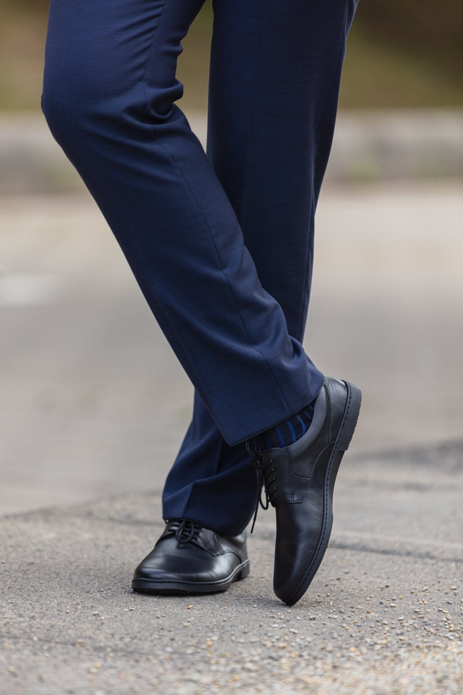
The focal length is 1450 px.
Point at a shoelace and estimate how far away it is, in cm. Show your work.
Position in the image: (262, 477)
Edge pixels: (252, 532), (257, 437)
Apparent size = √((257 - 252)² + (532 - 437)²) = 95 px
True size ≈ 11.2 cm
Distance from the camera = focal length × true size / apparent size = 1450 × 11.2 / 95 = 170.9 cm
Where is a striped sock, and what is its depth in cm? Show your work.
Position in the image: (288, 429)
Edge pixels: (261, 447), (313, 413)
Apparent size = √((313 - 261)² + (447 - 413)²) = 62 px
True size ≈ 7.2 cm
Distance from the camera = focal length × true size / apparent size = 1450 × 7.2 / 62 = 168.4 cm
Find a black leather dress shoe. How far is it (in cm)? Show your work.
Position in the image: (307, 486)
Edge pixels: (279, 597), (332, 380)
Apparent size = √((332 - 279)² + (597 - 380)²) = 223 px
True size ≈ 26.4 cm
Distance from the camera = focal length × true size / apparent size = 1450 × 26.4 / 223 = 171.7 cm
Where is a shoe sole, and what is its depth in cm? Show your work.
Position in the image: (329, 486)
Edge pixels: (292, 604), (357, 388)
Apparent size = √((357 - 292)² + (604 - 388)²) = 226 px
True size ≈ 27.3 cm
Distance from the camera = focal length × true size / apparent size = 1450 × 27.3 / 226 = 175.2 cm
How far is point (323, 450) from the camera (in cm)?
173.6
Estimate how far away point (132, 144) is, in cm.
163.4
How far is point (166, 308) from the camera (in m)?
1.677
